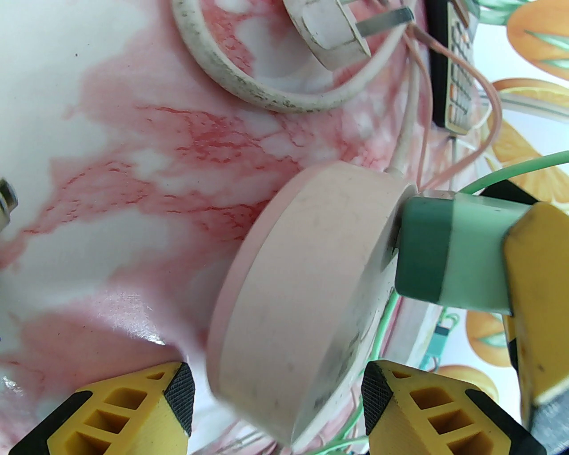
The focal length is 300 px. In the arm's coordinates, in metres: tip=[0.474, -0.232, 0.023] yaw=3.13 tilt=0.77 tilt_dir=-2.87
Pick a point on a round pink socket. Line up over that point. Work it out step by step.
Round pink socket: pixel (302, 266)
Where the gripper would land: (227, 344)
Gap right in the picture ≈ -0.002 m
Gap up in the picture ≈ 0.043 m
Picture right, in the arm's axes = (cos(yaw), sin(yaw)) = (cos(3.13), sin(3.13)) = (-1.000, 0.012)
Picture up, in the arm's axes = (-sin(yaw), cos(yaw)) = (-0.012, -1.000)
Move = gap right × picture right + gap up × picture up = -0.002 × (-1.000, 0.012) + 0.043 × (-0.012, -1.000) = (0.001, -0.043) m
New position = tip + move = (0.474, -0.232) + (0.001, -0.043) = (0.475, -0.275) m
Length of the move = √(0.001² + (-0.043)²) = 0.043 m
Lined up before moving (within 0.02 m)? 0.043 ≥ 0.02, so no
